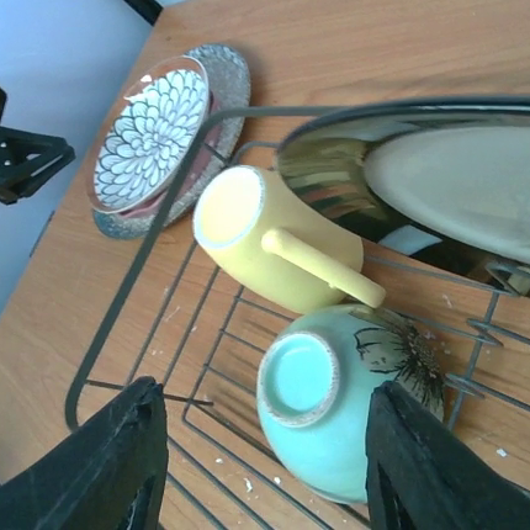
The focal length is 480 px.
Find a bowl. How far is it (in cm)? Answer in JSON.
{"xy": [343, 401], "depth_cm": 25.4}
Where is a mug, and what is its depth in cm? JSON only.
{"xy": [274, 239], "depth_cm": 27.8}
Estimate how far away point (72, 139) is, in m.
0.82
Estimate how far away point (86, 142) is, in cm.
84.0
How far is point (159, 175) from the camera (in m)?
0.54
